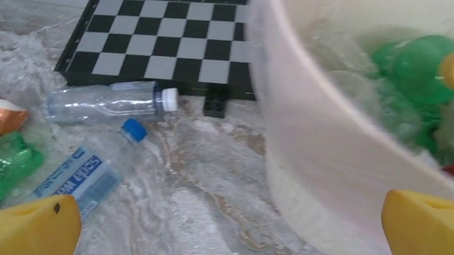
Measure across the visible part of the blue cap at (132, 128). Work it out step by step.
Real span ≈ 3.1 cm
Opposite edges: (125, 121), (143, 137)
Apparent span = √((143 − 125)² + (137 − 121)²) = 24 px
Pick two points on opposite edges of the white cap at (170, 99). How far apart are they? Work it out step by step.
Real span ≈ 3.1 cm
Opposite edges: (170, 88), (170, 110)
Apparent span = 110 − 88 = 22 px
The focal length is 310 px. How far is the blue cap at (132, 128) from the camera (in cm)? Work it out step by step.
Distance = focal length × real span / apparent span = 310 × 3.1 / 24 = 40.0 cm
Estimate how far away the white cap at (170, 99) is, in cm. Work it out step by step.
Distance = focal length × real span / apparent span = 310 × 3.1 / 22 = 43.7 cm
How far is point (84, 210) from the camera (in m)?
0.355
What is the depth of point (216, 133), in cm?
43.7
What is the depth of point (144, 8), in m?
0.518
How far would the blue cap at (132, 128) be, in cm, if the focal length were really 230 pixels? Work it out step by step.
Distance = focal length × real span / apparent span = 230 × 3.1 / 24 = 29.7 cm
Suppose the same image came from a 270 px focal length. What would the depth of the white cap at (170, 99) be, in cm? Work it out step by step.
Distance = focal length × real span / apparent span = 270 × 3.1 / 22 = 38.0 cm
